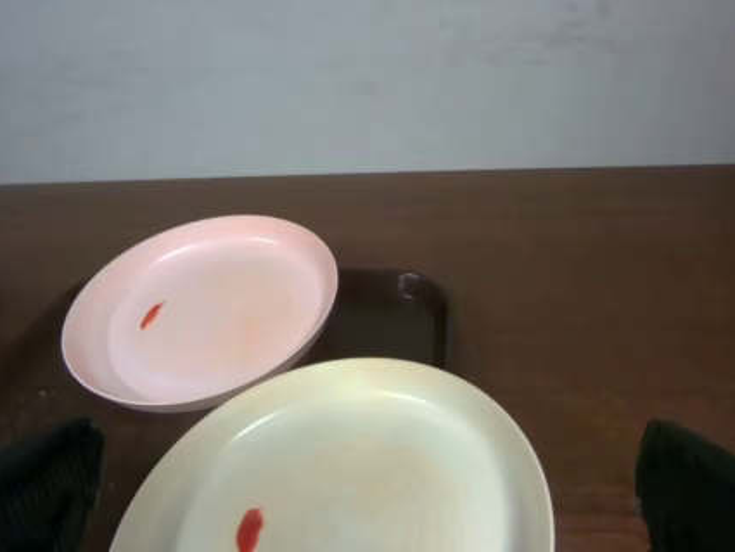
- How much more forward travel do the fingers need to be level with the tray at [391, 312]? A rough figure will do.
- Something like 11 inches.
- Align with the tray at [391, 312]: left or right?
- Right, I think.
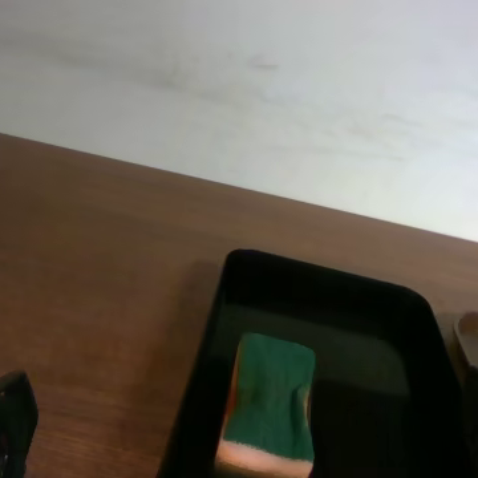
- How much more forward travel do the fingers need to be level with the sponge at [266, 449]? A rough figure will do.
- Something like 4 inches.
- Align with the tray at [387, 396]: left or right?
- Right, I think.
